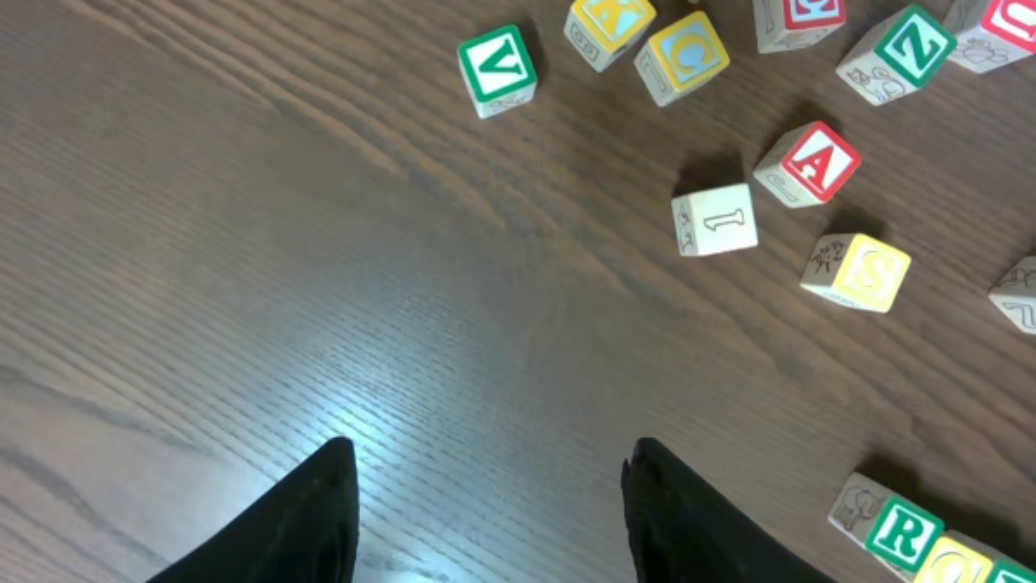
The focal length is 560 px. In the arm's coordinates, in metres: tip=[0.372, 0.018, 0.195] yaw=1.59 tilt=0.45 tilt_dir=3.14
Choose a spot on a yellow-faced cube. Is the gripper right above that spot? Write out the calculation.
Yellow-faced cube: at (856, 269)
Going straight down, the gripper lands at: (479, 332)
Offset right in the picture ~ 0.180 m
Offset up in the picture ~ 0.036 m
Picture right, in the arm's axes = (cos(yaw), sin(yaw)) = (cos(1.59), sin(1.59)) = (-0.019, 1.000)
Picture up, in the arm's axes = (-sin(yaw), cos(yaw)) = (-1.000, -0.019)
Move = offset right * picture right + offset up * picture up = 0.180 * (-0.019, 1.000) + 0.036 * (-1.000, -0.019) = (-0.039, 0.179) m
Target = tip + move = (0.372, 0.018) + (-0.039, 0.179) = (0.333, 0.197) m
Distance to move = sqrt((-0.039)**2 + 0.179**2) = 0.183 m
Lined up (within 0.02 m)? 0.183 >= 0.02, so no
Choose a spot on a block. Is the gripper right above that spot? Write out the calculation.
Block: at (611, 14)
Going straight down, the gripper lands at: (479, 332)
Offset right in the picture ~ 0.061 m
Offset up in the picture ~ 0.154 m
Picture right, in the arm's axes = (cos(yaw), sin(yaw)) = (cos(1.59), sin(1.59)) = (-0.019, 1.000)
Picture up, in the arm's axes = (-sin(yaw), cos(yaw)) = (-1.000, -0.019)
Move = offset right * picture right + offset up * picture up = 0.061 * (-0.019, 1.000) + 0.154 * (-1.000, -0.019) = (-0.155, 0.058) m
Target = tip + move = (0.372, 0.018) + (-0.155, 0.058) = (0.217, 0.076) m
Distance to move = sqrt((-0.155)**2 + 0.058**2) = 0.165 m
Lined up (within 0.02 m)? 0.165 >= 0.02, so no
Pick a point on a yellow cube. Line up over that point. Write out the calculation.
Yellow cube: at (957, 556)
Going straight down, the gripper lands at: (479, 332)
Offset right in the picture ~ 0.232 m
Offset up in the picture ~ -0.101 m
Picture right, in the arm's axes = (cos(yaw), sin(yaw)) = (cos(1.59), sin(1.59)) = (-0.019, 1.000)
Picture up, in the arm's axes = (-sin(yaw), cos(yaw)) = (-1.000, -0.019)
Move = offset right * picture right + offset up * picture up = 0.232 * (-0.019, 1.000) + (-0.101) * (-1.000, -0.019) = (0.097, 0.234) m
Target = tip + move = (0.372, 0.018) + (0.097, 0.234) = (0.469, 0.252) m
Distance to move = sqrt(0.097**2 + 0.234**2) = 0.253 m
Lined up to begin with (within 0.02 m)? 0.253 >= 0.02, so no
